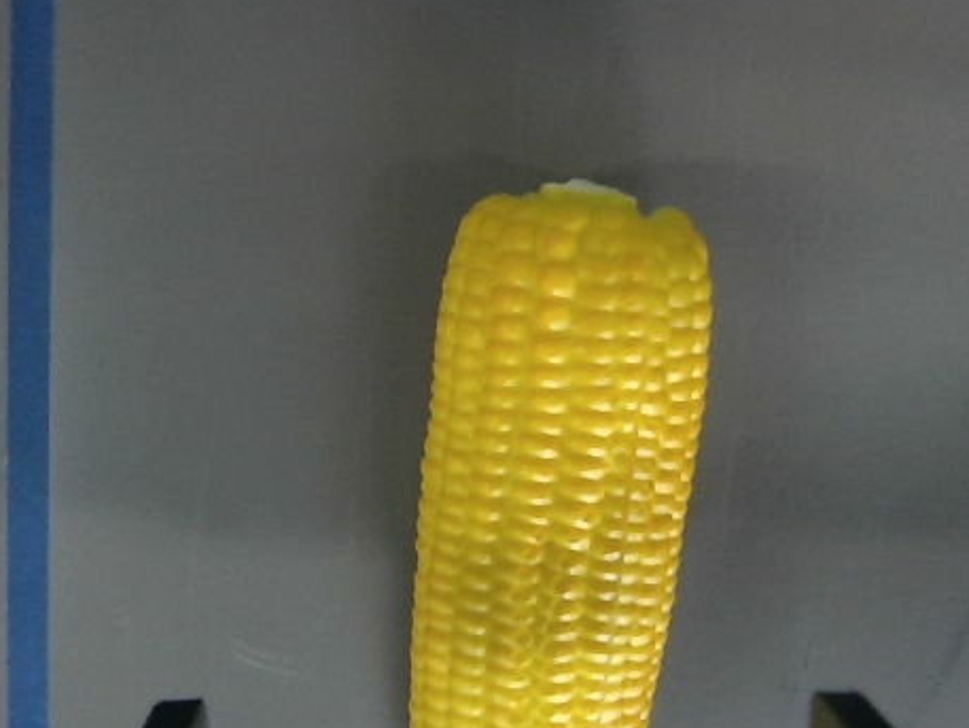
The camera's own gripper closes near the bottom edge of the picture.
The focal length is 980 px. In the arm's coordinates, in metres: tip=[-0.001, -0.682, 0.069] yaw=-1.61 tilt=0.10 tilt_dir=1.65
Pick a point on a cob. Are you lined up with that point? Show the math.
Cob: at (556, 533)
Spot straight below the gripper: (500, 679)
Error right in the picture ≈ 0.010 m
Error up in the picture ≈ 0.027 m
Picture right, in the arm's axes = (cos(yaw), sin(yaw)) = (cos(-1.61), sin(-1.61)) = (-0.039, -0.999)
Picture up, in the arm's axes = (-sin(yaw), cos(yaw)) = (0.999, -0.039)
Move = error right × picture right + error up × picture up = 0.010 × (-0.039, -0.999) + 0.027 × (0.999, -0.039) = (0.027, -0.011) m
Goal = tip + move = (-0.001, -0.682) + (0.027, -0.011) = (0.026, -0.693) m
Length of the move = √(0.027² + (-0.011)²) = 0.029 m
Lined up (within 0.02 m)? 0.029 ≥ 0.02, so no
